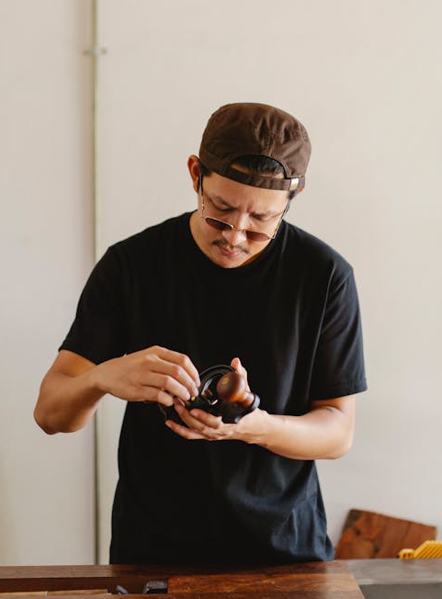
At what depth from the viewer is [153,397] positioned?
4.43 ft

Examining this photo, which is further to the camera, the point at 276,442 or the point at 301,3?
the point at 301,3

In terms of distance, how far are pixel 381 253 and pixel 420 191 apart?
0.24 meters

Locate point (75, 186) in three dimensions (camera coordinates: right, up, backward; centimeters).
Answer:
(-50, 39, -244)

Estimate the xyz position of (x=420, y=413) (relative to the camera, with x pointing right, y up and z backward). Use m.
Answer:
(0.70, -0.40, -2.48)

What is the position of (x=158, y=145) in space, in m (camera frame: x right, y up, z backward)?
(-0.21, 0.52, -2.38)

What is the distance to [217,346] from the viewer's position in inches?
62.5

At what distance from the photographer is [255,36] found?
2.30m

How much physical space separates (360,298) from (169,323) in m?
1.03

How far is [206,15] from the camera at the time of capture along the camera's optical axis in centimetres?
230

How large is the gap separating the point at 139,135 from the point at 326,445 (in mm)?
1304

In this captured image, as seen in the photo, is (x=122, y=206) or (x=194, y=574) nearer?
(x=194, y=574)

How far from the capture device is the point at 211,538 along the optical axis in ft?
5.12

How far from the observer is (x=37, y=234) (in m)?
2.47

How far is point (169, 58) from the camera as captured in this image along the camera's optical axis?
7.64 feet

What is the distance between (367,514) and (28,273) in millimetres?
1482

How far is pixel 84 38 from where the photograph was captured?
236 centimetres

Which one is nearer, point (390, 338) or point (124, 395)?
point (124, 395)

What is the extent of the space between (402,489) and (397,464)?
93 millimetres

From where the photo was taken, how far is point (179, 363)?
1318mm

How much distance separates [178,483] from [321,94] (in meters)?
1.38
